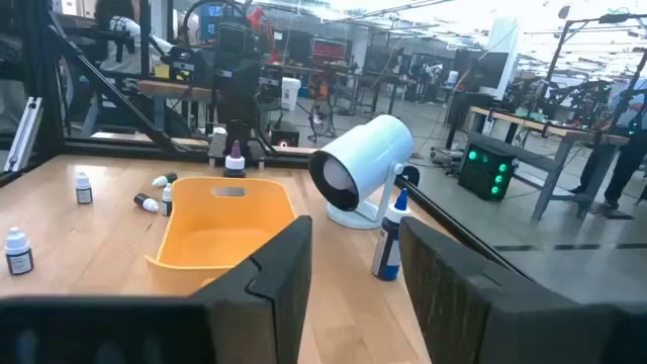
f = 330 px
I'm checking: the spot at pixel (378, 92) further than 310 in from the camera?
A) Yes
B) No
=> B)
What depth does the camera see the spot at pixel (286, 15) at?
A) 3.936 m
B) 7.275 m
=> A)
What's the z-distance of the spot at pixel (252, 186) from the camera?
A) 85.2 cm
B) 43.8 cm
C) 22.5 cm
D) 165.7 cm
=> B)
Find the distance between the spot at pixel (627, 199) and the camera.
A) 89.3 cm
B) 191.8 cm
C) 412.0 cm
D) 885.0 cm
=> C)
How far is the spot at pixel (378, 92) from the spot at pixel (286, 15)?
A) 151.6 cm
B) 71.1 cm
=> A)
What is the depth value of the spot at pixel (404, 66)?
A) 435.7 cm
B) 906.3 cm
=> A)
